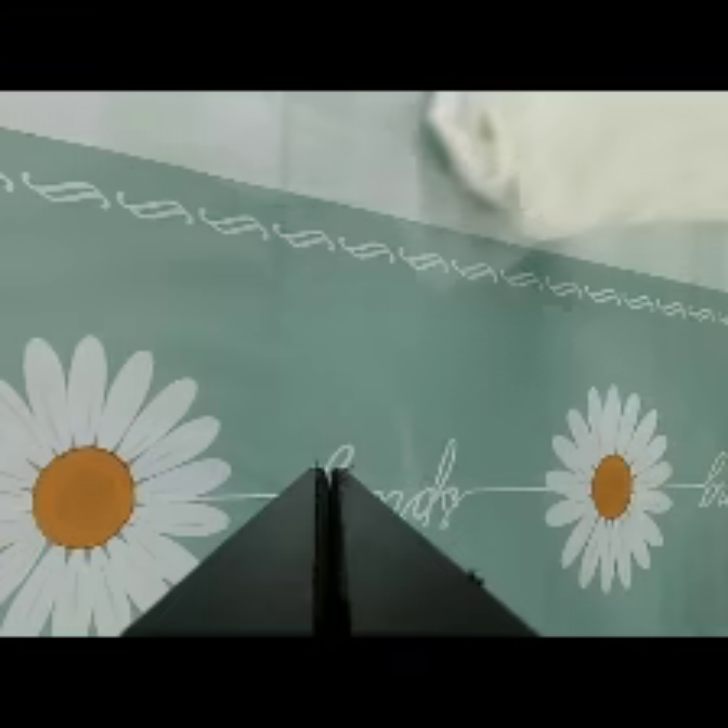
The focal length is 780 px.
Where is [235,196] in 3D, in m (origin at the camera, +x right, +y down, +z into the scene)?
(-0.044, -0.077, 0.332)

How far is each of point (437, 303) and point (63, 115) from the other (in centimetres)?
19.3

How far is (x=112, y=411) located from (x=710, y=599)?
16.93 inches

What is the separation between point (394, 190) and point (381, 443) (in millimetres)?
123

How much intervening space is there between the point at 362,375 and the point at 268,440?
5.8 cm

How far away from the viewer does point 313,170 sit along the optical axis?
13.92 inches

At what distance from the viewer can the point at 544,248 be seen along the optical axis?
44.0 centimetres

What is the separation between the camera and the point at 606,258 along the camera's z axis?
0.471m

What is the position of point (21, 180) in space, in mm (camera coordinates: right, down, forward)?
(-115, -71, 283)

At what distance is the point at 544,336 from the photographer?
0.439m

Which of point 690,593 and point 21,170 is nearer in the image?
point 21,170

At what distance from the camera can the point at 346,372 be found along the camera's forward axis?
1.187 ft

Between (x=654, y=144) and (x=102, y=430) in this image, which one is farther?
(x=654, y=144)

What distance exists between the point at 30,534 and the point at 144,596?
52 mm

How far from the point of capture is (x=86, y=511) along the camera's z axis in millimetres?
294

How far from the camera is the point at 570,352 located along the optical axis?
1.480ft

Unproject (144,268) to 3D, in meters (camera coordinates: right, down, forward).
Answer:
(-0.077, -0.043, 0.309)

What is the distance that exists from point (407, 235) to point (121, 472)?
0.179 meters

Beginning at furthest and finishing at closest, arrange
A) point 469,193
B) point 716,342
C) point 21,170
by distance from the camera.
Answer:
point 716,342 > point 469,193 > point 21,170

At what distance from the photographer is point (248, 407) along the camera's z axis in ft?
1.093

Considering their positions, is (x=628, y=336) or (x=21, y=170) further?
(x=628, y=336)

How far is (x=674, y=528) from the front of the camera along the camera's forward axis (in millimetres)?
505

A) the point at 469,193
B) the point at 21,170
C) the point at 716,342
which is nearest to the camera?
the point at 21,170
